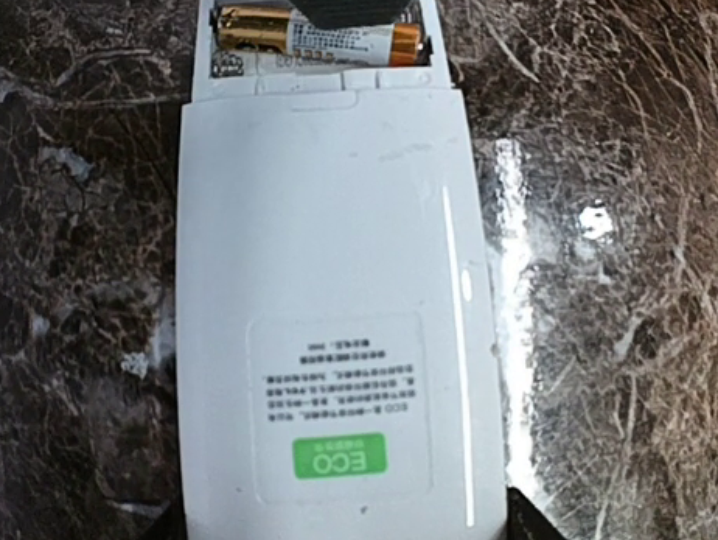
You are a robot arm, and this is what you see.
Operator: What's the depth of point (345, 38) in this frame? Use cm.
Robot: ~9.9 centimeters
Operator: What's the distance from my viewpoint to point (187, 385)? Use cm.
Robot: ~8.4 centimeters
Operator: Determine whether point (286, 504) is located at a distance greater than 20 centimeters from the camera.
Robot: no
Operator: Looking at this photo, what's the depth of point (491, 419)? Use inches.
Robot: ~3.3 inches
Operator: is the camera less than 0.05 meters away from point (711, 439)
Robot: no
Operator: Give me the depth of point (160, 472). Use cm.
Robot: ~9.9 centimeters
